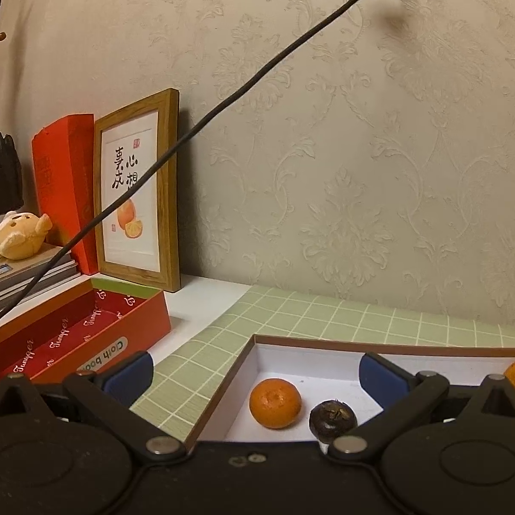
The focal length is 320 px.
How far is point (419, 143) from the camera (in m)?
0.345
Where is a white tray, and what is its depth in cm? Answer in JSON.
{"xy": [266, 356], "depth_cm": 31.8}
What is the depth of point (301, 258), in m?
0.497
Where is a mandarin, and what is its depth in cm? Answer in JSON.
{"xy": [275, 402], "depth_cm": 24.2}
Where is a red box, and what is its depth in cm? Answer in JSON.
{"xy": [65, 331], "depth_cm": 42.8}
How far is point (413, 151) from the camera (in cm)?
35.4
